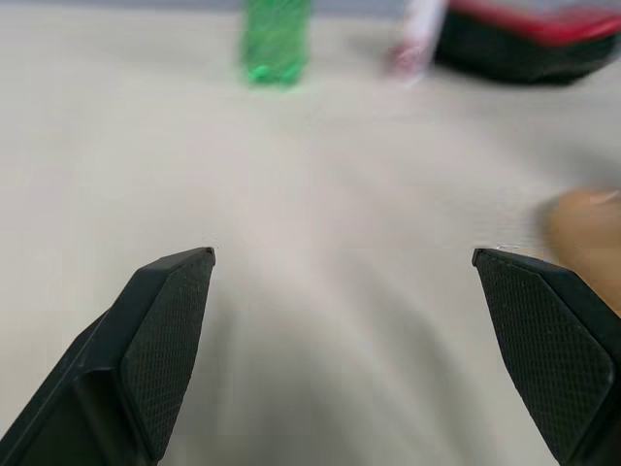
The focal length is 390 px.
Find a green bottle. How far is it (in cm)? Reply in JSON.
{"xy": [277, 40], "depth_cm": 32.6}
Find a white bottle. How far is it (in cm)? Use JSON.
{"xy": [419, 40], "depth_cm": 37.8}
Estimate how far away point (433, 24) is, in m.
0.375
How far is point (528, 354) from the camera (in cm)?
7.7
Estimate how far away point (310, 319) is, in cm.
15.0
